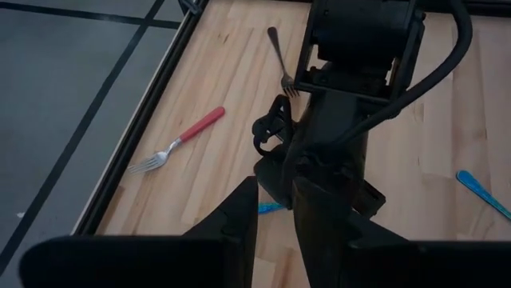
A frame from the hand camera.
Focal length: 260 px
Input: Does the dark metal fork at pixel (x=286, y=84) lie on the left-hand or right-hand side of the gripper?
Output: right
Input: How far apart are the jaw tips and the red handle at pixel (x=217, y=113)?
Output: 38.4 cm
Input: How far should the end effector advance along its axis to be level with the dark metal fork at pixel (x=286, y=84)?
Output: 40.1 cm
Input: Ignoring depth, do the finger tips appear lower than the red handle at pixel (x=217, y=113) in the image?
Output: yes
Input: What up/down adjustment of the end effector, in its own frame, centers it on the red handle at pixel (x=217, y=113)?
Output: down: 5.0 cm
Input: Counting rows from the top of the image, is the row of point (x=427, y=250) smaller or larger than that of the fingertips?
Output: larger
